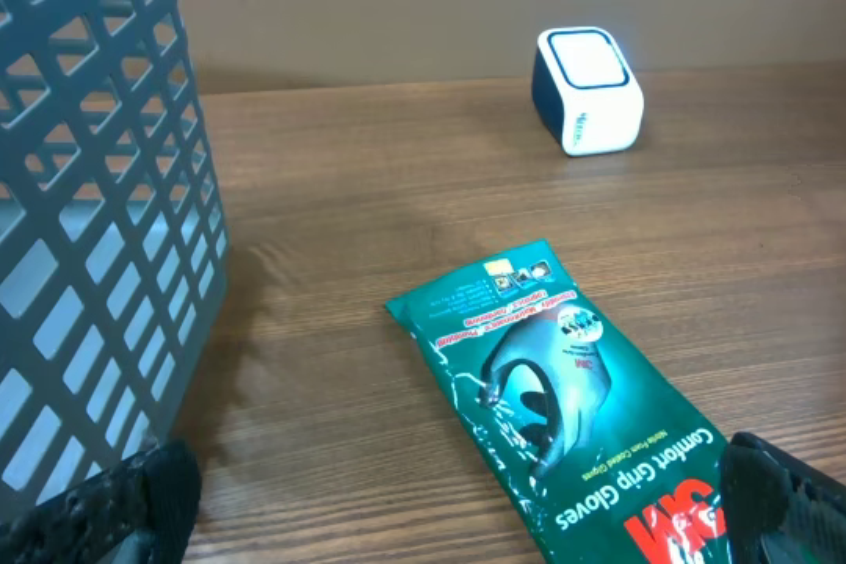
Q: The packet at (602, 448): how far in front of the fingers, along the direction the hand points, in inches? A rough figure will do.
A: 6 inches
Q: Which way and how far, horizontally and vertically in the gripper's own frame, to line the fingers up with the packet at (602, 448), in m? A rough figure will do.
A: 0.08 meters right; 0.14 meters down
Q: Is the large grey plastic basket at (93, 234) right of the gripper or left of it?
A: Left
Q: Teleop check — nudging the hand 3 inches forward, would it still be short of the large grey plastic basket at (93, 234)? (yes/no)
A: Yes
